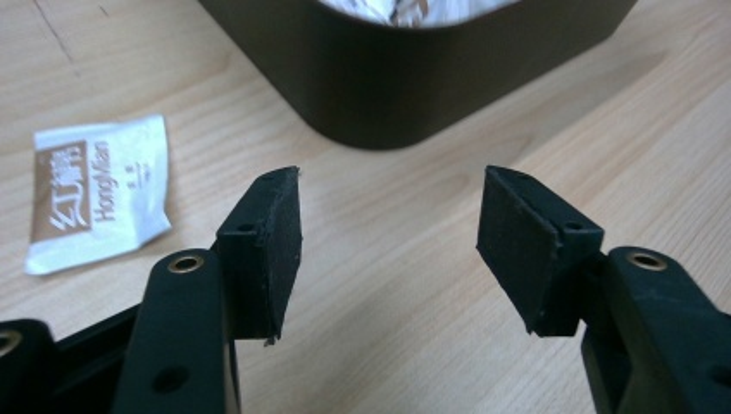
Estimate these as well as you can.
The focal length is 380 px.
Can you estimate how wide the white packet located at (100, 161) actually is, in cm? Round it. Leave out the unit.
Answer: 5
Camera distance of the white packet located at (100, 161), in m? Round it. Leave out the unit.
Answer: 0.15
